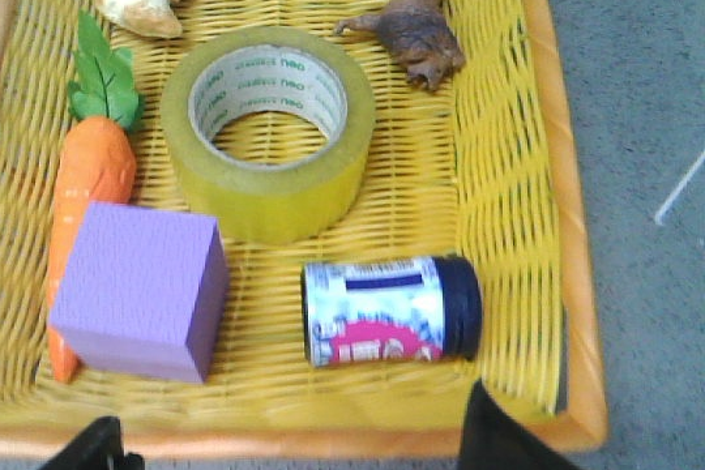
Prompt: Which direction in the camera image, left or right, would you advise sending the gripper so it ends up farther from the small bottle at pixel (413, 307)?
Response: Left.

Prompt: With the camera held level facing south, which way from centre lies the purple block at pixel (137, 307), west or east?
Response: East.

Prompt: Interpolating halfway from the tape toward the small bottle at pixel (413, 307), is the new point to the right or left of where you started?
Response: Right.

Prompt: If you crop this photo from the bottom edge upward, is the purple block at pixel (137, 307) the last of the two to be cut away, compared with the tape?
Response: No.

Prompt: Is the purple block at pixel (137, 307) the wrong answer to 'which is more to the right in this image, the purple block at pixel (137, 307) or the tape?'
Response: Yes.

